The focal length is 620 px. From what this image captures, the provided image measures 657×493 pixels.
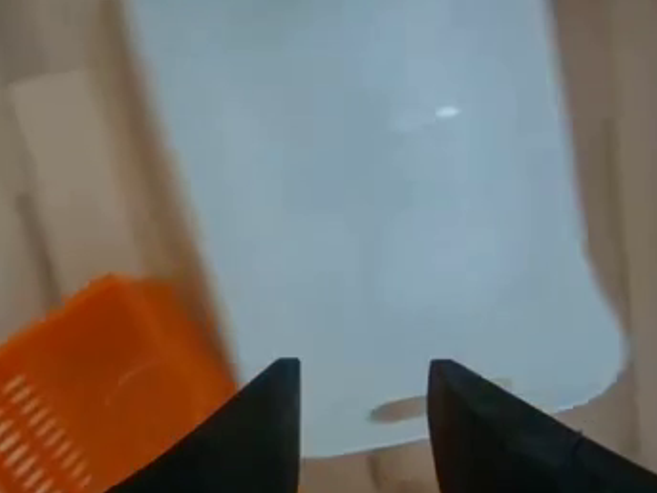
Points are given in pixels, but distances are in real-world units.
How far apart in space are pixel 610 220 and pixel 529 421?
24.0 centimetres

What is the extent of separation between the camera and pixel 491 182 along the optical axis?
29.1cm

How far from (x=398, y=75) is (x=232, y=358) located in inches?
6.23

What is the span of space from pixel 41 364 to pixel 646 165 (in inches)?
11.67

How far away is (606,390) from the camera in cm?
30.9

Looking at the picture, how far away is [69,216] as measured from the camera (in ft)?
0.99

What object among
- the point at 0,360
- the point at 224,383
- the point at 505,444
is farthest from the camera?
the point at 224,383

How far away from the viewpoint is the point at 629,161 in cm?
28.7

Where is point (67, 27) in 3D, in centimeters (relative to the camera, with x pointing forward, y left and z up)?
(28.4, 11.9, 9.9)

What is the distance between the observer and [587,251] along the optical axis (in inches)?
11.63

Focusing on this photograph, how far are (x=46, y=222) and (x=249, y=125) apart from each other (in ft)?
0.36

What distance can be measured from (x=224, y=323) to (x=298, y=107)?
11.1 centimetres

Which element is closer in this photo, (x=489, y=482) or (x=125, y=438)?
(x=489, y=482)

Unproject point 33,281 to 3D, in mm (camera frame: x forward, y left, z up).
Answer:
(307, 149, -18)

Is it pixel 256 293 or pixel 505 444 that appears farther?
pixel 256 293

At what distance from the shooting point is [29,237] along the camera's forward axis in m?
0.30

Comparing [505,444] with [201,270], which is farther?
[201,270]

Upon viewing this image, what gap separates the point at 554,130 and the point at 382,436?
171 mm

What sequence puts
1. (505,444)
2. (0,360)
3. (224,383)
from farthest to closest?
(224,383) > (0,360) > (505,444)

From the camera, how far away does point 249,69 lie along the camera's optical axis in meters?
0.28

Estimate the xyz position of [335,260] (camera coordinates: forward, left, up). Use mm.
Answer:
(300, -3, -7)

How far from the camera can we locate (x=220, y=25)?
0.28 metres

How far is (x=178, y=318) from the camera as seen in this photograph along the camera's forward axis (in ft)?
0.98
